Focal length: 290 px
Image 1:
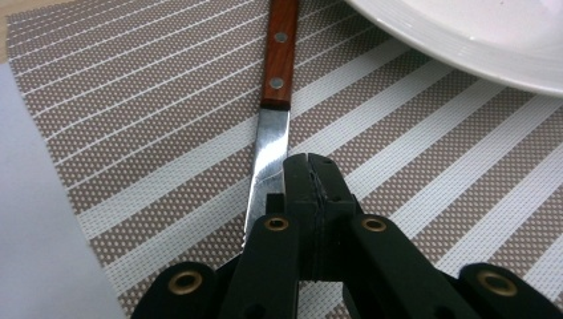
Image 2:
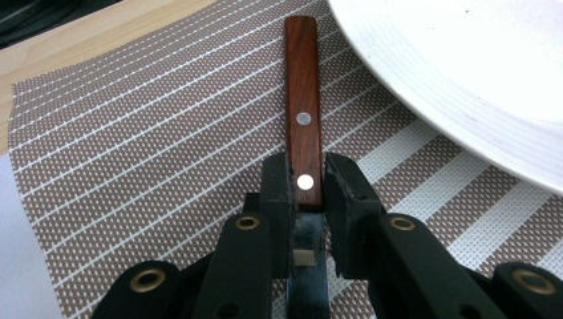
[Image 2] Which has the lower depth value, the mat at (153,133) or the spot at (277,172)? The spot at (277,172).
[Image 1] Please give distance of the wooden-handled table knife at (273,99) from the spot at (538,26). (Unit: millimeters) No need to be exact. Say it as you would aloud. One hundred forty-nine millimetres.
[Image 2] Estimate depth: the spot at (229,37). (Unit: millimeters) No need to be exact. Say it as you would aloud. One hundred forty-eight millimetres.
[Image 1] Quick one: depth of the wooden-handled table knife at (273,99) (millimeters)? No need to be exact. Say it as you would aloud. One hundred twenty-three millimetres.
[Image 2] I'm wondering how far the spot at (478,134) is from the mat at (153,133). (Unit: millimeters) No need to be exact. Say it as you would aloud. One hundred twenty millimetres.
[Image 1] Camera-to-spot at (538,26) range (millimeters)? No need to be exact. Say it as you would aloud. One hundred fifty-one millimetres.
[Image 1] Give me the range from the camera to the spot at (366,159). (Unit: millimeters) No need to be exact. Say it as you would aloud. One hundred twenty-one millimetres.
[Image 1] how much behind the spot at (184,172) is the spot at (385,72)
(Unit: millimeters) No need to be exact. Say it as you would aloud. Twenty-seven millimetres.
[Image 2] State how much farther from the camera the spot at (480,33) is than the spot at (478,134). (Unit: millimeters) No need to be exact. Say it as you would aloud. Fifty-four millimetres.
